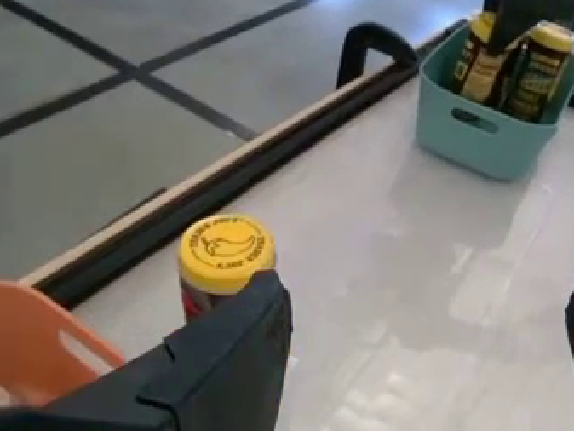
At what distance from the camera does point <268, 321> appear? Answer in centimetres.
About 8.9 centimetres.

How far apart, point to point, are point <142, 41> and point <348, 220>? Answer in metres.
About 2.099 metres.

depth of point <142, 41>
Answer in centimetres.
About 234.7 centimetres.

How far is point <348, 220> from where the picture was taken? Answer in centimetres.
About 47.7 centimetres.

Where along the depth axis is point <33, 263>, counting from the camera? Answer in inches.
About 59.0 inches.

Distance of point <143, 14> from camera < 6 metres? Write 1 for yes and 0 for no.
1

